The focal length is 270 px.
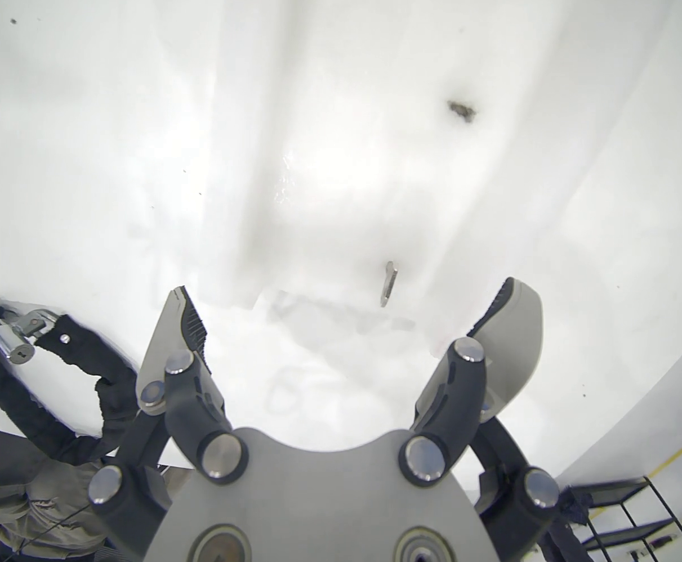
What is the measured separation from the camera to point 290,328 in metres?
0.223

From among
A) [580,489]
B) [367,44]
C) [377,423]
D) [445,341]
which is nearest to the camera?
[367,44]

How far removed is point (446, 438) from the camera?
0.065m

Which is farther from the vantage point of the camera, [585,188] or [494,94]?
[585,188]

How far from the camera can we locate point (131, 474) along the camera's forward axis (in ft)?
0.214

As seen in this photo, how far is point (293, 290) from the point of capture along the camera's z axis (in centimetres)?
20.3

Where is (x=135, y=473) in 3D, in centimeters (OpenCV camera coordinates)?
(-5.5, 5.2, 6.7)

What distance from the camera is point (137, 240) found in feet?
0.588

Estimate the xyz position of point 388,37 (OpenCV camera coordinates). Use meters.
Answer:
(0.021, -0.112, 0.116)

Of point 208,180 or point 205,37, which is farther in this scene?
point 208,180

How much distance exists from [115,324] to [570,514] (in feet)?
9.727

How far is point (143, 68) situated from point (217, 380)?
246 mm

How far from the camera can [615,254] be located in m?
0.190

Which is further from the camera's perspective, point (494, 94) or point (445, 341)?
point (445, 341)

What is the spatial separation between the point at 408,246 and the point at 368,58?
103 mm

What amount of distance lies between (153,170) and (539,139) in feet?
0.732

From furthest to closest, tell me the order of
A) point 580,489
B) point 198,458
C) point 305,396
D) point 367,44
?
1. point 580,489
2. point 305,396
3. point 367,44
4. point 198,458

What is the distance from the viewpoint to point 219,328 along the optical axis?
0.221 m

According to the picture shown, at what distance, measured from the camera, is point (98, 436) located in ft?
1.025

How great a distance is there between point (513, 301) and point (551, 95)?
0.116 m

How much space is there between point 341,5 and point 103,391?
33.6 centimetres

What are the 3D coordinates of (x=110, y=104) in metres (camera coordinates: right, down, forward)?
(-0.131, -0.100, 0.136)

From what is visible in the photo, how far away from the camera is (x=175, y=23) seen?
11.9 cm
